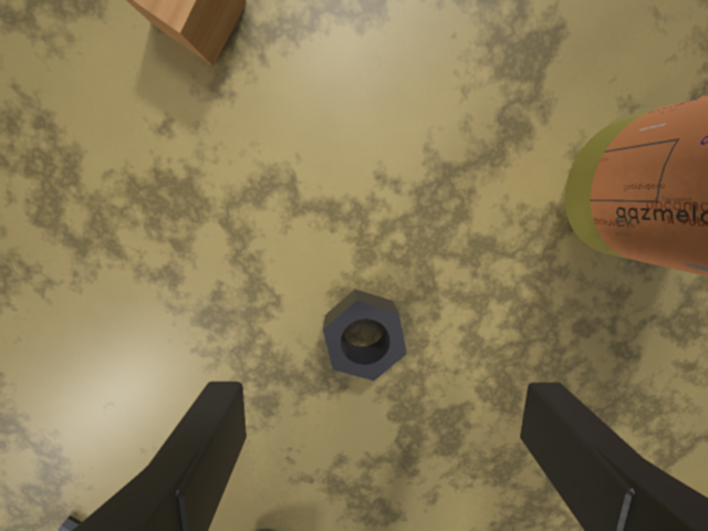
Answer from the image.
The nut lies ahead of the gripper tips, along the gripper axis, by 2.3 inches.
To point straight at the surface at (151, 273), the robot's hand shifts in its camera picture up.
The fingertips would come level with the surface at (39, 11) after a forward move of 2.7 inches.
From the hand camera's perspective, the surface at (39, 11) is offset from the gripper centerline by 4.7 inches up.
